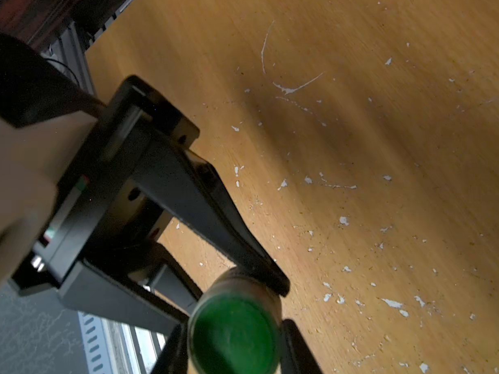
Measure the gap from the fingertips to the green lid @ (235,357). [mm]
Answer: 10
